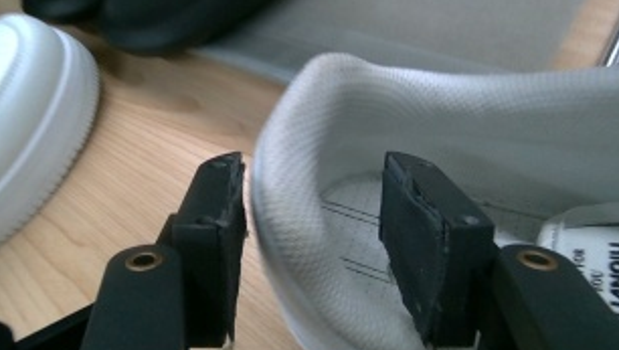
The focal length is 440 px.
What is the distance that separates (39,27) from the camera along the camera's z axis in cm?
22.5

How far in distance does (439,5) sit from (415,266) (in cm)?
18.4

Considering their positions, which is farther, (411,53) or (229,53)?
(229,53)

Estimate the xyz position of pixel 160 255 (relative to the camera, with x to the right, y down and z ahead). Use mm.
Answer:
(-24, 13, 70)

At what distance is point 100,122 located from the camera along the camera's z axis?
0.25m

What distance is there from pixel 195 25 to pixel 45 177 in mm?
115

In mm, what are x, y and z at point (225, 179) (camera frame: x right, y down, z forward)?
(-18, 1, 91)

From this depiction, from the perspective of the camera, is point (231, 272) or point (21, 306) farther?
point (21, 306)

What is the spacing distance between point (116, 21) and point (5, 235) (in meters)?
0.13

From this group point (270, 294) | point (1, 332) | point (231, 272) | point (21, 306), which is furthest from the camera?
point (21, 306)

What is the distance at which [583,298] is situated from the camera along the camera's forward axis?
6.4cm

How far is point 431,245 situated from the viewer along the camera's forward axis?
80 mm

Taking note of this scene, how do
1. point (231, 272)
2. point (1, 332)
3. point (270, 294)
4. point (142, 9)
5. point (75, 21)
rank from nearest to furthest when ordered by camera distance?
1. point (1, 332)
2. point (231, 272)
3. point (270, 294)
4. point (142, 9)
5. point (75, 21)

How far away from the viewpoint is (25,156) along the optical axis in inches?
8.47

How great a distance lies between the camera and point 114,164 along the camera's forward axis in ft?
0.77

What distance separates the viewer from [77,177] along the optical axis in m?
0.24

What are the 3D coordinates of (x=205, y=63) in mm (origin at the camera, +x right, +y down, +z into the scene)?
(-62, -66, 256)

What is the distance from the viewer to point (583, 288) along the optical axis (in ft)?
0.22

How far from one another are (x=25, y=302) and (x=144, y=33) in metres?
0.15

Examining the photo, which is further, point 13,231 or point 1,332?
point 13,231

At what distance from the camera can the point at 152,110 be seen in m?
0.25

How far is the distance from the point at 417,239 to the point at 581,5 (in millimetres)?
190
